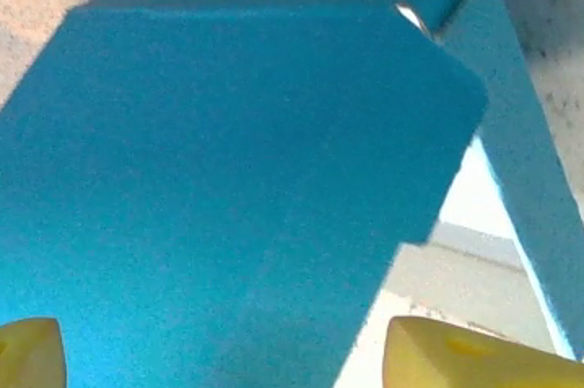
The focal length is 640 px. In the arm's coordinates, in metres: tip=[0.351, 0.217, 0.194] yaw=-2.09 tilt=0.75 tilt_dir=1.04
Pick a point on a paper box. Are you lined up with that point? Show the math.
Paper box: pixel (228, 156)
Where the gripper would land if lowered straight down: (349, 245)
Offset right in the image ≈ -0.039 m
Offset up in the image ≈ 0.000 m
Image right, in the arm's axes = (cos(yaw), sin(yaw)) = (cos(-2.09), sin(-2.09)) = (-0.496, -0.868)
Image up, in the arm's axes = (-sin(yaw), cos(yaw)) = (0.868, -0.496)
Move = offset right × image right + offset up × image up = -0.039 × (-0.496, -0.868) + 0.000 × (0.868, -0.496) = (0.019, 0.034) m
Target = tip + move = (0.351, 0.217) + (0.019, 0.034) = (0.370, 0.251) m
Length of the move = √(0.019² + 0.034²) = 0.039 m
Lined up (within 0.02 m)? 0.039 ≥ 0.02, so no
